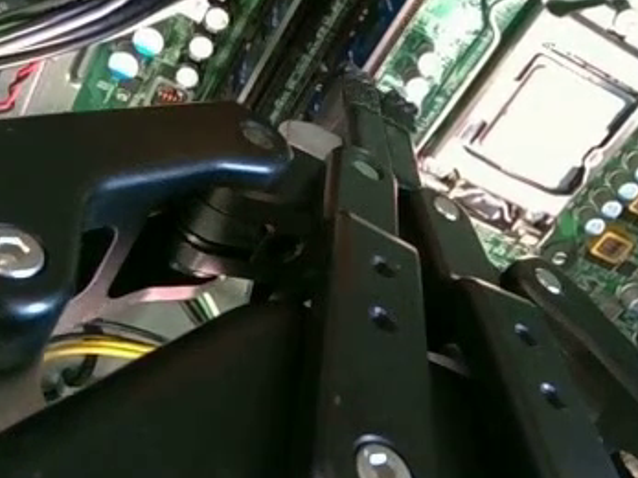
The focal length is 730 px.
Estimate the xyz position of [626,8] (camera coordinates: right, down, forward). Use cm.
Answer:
(7.9, -6.0, 18.4)

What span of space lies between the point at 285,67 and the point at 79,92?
0.058 metres

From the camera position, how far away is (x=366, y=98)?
0.513ft

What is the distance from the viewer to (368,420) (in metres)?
0.071

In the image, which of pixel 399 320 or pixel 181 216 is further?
pixel 181 216

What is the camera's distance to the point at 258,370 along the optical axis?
80 millimetres

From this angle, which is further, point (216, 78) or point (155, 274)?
point (216, 78)

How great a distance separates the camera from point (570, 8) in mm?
183

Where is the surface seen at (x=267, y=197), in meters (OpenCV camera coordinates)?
(-0.008, -0.006, 0.111)

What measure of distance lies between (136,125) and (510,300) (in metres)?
0.057

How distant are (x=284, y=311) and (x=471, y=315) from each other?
0.083 feet

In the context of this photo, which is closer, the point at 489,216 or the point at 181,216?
the point at 181,216

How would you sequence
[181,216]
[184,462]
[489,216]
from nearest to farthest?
[184,462] → [181,216] → [489,216]

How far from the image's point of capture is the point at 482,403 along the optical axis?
88 mm

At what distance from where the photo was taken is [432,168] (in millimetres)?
209

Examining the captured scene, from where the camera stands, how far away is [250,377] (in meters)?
0.078

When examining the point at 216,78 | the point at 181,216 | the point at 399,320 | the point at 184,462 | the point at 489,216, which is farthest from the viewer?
the point at 489,216

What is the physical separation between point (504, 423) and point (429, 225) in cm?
4.3

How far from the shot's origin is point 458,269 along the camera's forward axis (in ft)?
0.367

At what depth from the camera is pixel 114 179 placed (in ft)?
0.294

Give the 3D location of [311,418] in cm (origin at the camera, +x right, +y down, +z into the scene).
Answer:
(-0.1, 1.7, 7.0)

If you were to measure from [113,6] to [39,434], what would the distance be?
0.090 m

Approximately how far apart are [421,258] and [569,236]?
0.425 ft
